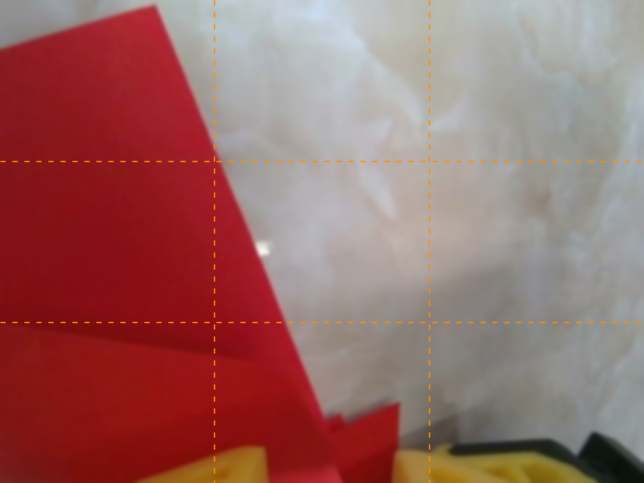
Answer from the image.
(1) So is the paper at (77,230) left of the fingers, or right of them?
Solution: left
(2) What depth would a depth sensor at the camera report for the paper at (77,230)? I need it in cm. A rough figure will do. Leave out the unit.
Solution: 8
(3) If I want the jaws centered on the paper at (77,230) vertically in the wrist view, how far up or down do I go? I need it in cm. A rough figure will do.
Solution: 4 up
